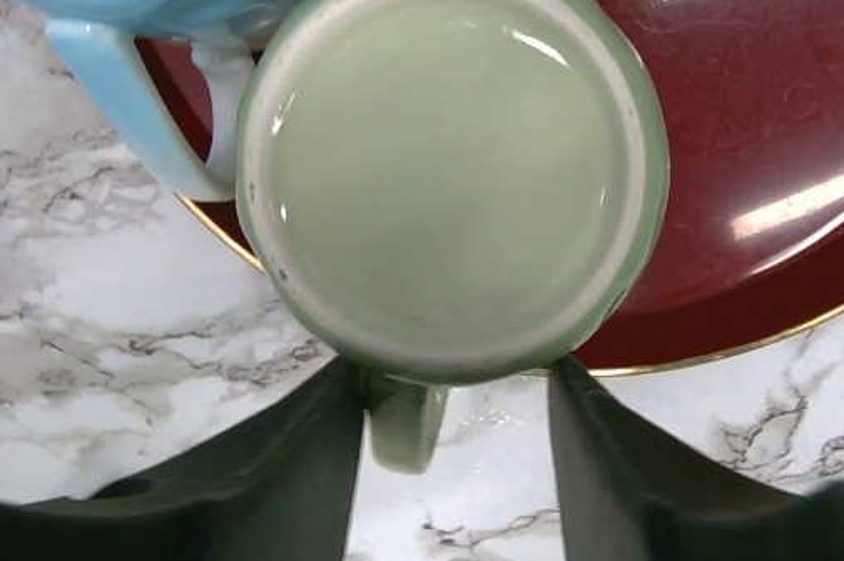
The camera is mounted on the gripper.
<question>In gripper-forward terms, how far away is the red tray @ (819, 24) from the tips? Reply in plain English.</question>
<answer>Still 0.100 m.</answer>
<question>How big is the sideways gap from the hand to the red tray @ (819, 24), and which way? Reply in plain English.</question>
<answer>My estimate is 0.105 m to the right.</answer>
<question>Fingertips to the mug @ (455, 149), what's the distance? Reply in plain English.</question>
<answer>The fingertips are 0.055 m from the mug @ (455, 149).</answer>
